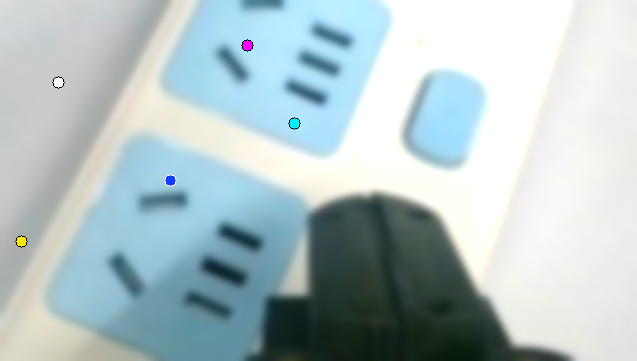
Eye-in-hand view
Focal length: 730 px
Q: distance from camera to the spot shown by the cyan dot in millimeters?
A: 130 millimetres
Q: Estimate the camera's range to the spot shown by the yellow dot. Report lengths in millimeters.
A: 148 millimetres
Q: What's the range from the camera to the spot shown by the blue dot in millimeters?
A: 124 millimetres
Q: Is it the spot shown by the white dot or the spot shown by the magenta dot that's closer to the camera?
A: The spot shown by the magenta dot
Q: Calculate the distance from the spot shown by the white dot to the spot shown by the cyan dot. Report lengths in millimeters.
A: 62 millimetres
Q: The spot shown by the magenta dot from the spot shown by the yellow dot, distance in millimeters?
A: 62 millimetres
